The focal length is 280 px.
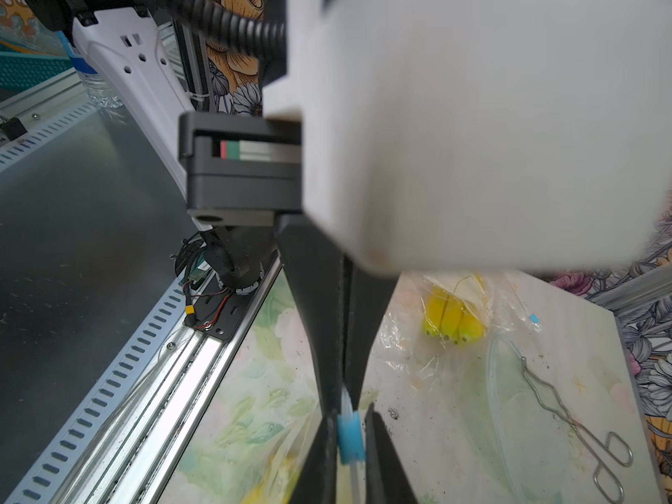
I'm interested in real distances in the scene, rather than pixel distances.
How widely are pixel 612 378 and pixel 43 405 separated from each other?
909mm

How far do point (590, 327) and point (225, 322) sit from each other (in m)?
0.730

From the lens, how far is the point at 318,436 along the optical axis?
7.8cm

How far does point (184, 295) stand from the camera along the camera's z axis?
42.7cm

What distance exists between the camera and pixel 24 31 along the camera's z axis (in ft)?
2.393

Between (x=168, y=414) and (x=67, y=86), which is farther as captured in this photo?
(x=67, y=86)

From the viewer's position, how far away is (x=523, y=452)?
410mm

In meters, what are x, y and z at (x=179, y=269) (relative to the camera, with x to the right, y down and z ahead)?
(-0.244, 0.027, 0.457)

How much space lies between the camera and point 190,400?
0.368 metres

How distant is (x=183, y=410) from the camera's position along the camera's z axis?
1.187 ft

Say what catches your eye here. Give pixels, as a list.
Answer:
- clear plastic zip-top bag [280, 448]

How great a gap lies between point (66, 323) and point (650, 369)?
1019mm

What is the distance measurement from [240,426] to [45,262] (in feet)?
1.176

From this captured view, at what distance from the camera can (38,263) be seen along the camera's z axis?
42.5cm

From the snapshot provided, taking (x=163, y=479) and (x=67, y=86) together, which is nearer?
(x=163, y=479)

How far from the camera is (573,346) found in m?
0.537

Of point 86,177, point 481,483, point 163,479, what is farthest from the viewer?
point 86,177

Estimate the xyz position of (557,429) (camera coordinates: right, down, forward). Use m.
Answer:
(0.372, 0.278, 0.440)
